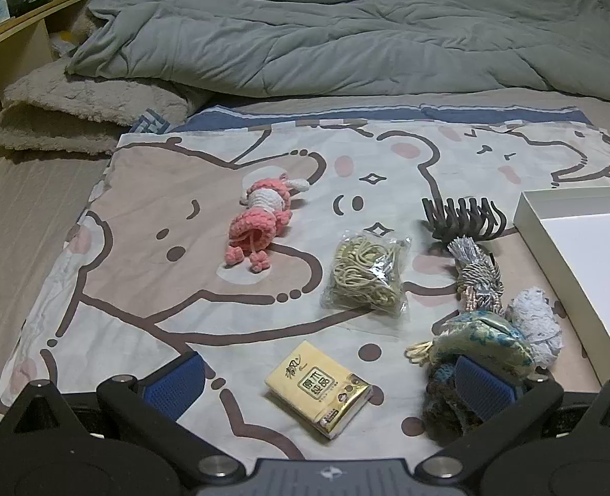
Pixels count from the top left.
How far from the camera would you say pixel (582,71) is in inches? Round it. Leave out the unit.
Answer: 29
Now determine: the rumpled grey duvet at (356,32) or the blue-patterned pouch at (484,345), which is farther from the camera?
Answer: rumpled grey duvet
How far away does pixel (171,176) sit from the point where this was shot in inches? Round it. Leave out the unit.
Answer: 22
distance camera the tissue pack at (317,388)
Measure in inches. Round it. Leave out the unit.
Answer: 11
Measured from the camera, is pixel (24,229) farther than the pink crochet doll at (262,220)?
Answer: yes
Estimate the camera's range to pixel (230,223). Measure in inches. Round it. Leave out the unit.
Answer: 19
